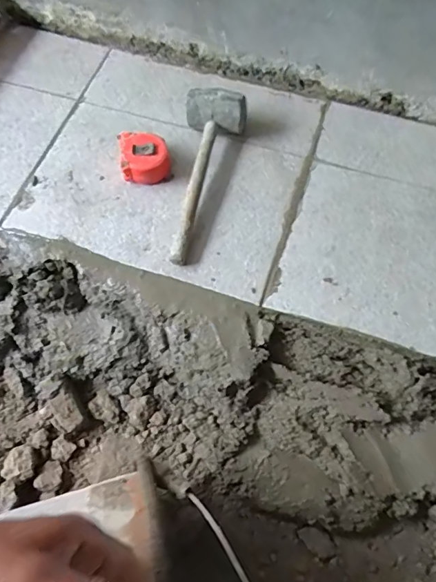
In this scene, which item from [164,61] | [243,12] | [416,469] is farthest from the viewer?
[164,61]

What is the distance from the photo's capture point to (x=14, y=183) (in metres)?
0.70

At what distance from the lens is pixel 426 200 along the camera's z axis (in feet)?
2.22

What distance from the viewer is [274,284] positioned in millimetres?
616

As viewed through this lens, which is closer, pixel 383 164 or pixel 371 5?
pixel 371 5

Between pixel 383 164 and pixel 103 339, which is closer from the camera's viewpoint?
pixel 103 339

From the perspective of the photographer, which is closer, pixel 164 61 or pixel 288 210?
pixel 288 210

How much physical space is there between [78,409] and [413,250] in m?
0.53

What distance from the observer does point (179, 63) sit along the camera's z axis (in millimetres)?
820

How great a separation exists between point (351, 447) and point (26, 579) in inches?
16.82

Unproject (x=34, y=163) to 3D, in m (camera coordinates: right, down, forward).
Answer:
(-0.292, -0.202, 0.724)

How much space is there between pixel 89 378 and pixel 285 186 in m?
0.41

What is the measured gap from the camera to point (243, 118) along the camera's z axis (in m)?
0.71

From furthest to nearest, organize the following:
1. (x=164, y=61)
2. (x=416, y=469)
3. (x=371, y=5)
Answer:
(x=164, y=61) → (x=371, y=5) → (x=416, y=469)

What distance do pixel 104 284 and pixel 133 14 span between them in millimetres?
491

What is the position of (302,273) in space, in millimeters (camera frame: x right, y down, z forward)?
(120, -24, 620)

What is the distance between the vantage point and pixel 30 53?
835 millimetres

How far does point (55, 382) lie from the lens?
0.60 meters

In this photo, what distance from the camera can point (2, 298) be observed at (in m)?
0.66

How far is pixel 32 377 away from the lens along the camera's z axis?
2.077ft

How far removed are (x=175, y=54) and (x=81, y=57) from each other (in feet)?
0.58

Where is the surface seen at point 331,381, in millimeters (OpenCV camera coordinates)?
(156, 124, 588)

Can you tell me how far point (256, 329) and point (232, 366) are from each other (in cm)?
6.3
